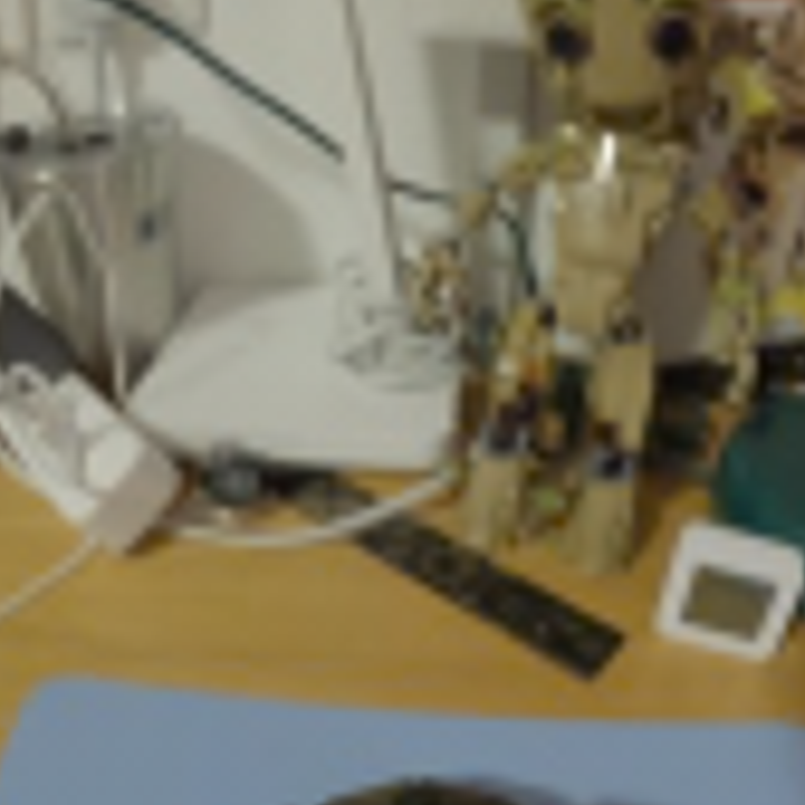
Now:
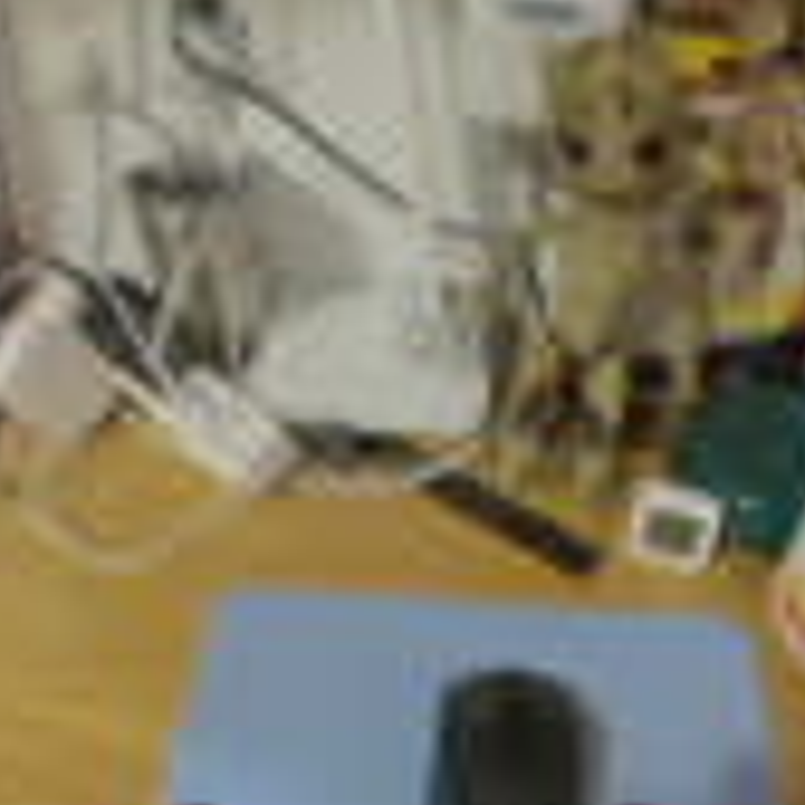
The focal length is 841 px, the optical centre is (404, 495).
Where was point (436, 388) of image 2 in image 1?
[383, 401]
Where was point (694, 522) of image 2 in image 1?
[760, 585]
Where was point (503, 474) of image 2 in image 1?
[475, 520]
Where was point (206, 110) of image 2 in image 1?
[103, 62]
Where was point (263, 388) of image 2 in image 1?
[147, 405]
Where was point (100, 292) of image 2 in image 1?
out of view
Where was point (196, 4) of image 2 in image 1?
out of view
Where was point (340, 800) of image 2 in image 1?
out of view
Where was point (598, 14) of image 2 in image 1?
out of view
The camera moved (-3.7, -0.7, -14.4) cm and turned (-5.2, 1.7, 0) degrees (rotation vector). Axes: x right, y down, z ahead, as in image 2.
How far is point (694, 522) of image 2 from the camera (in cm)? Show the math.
Match in image 1: (760, 585)
Lens distortion: too large to triangulate
Depth ≈ 40.5 cm
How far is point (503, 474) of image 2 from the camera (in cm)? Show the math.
Match in image 1: (475, 520)
Lens distortion: small
With the camera's turn undone = (475, 520) rotated by (5.2, -1.7, 0) degrees = (450, 444)
Parallax in x = 450 − 503 = -53 px
Pixels from centre = 450 − 404 = 46 px
Depth = (focal length × move right − pixels from centre × move ahead) ÷ parallax = (841 × (-3.7) − 46 × (-14.4)) ÷ (-53) = (-3111.7 − (-662.4)) ÷ (-53) = -2449.3 ÷ (-53) = 46.2 cm
